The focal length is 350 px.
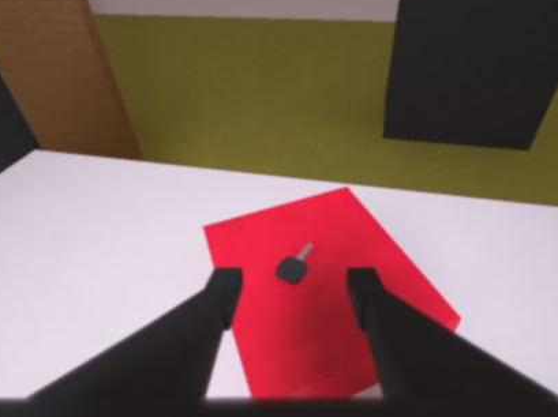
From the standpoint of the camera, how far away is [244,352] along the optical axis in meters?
0.254

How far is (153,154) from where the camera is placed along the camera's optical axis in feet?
6.369

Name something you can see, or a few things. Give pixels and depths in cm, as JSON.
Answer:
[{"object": "key", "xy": [294, 267], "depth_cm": 30.4}, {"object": "box", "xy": [315, 310], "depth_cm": 27.6}]

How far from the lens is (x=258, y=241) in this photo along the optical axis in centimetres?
33.5

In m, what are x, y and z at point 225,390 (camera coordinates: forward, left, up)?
(0.289, 0.041, -0.145)

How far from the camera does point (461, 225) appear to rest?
1.346ft

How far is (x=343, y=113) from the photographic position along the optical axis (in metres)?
2.200

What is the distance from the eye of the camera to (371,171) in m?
1.717

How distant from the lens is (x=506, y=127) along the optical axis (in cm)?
172.3

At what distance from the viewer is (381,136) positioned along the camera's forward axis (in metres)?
1.960
